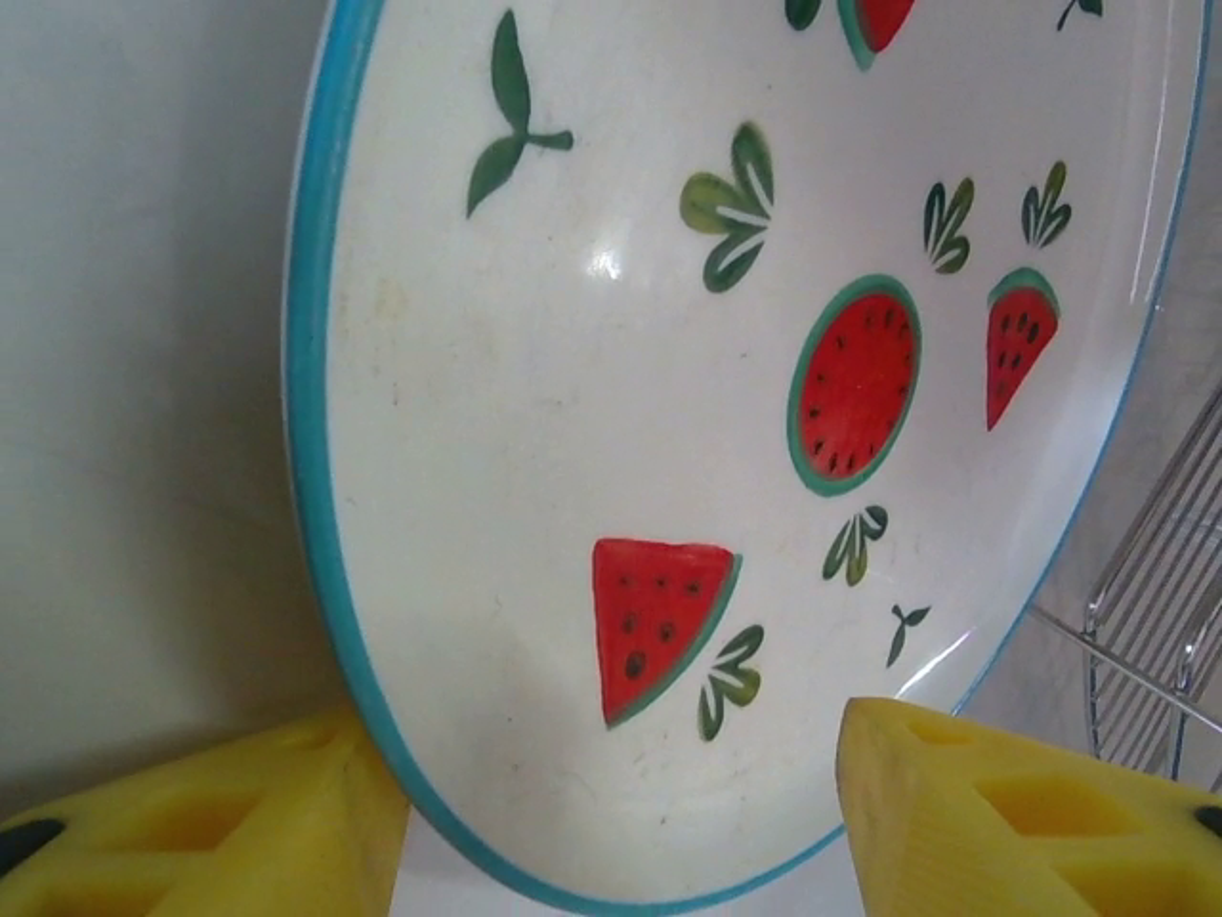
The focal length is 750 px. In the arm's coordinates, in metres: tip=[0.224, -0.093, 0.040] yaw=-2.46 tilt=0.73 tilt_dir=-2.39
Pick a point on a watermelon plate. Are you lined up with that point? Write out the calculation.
Watermelon plate: at (631, 383)
Where the gripper would land if lowered straight down: (541, 670)
Gap right in the image ~ 0.018 m
Gap up in the image ~ 0.038 m
Image right, in the arm's axes = (cos(yaw), sin(yaw)) = (cos(-2.46), sin(-2.46)) = (-0.777, -0.630)
Image up, in the arm's axes = (-sin(yaw), cos(yaw)) = (0.630, -0.777)
Move = gap right * image right + gap up * image up = 0.018 * (-0.777, -0.630) + 0.038 * (0.630, -0.777) = (0.010, -0.041) m
Target = tip + move = (0.224, -0.093) + (0.010, -0.041) = (0.234, -0.134) m
Distance to move = sqrt(0.010**2 + (-0.041)**2) = 0.042 m
Lined up (within 0.02 m)? 0.042 >= 0.02, so no
